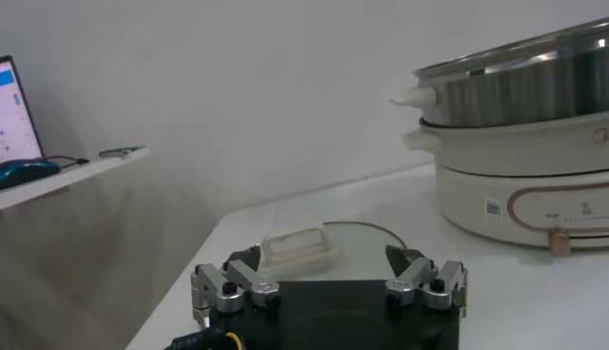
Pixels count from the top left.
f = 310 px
Q1. More than 2000 millimeters between the camera and the spot at pixel 163,150?
A1. No

Q2. Which is the more faraway one, the spot at pixel 260,160 or the spot at pixel 180,320?
A2. spot at pixel 260,160

Q3. Depth to the spot at pixel 225,22, please. Answer in mm. Just the number.
A3. 682

